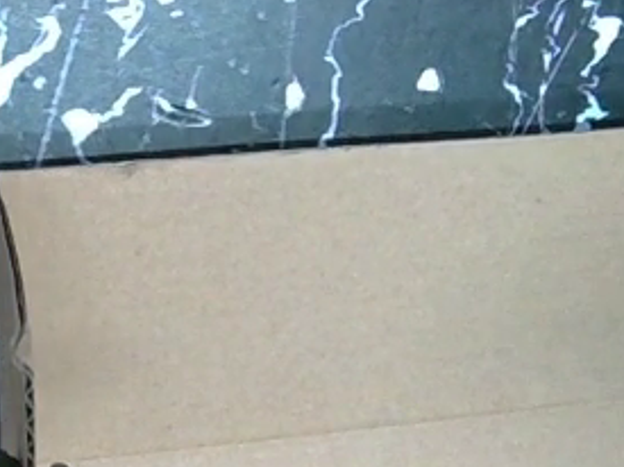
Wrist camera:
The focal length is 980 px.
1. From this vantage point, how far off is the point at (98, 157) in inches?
6.8
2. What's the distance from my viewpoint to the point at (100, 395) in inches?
7.1
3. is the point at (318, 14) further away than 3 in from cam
Yep.
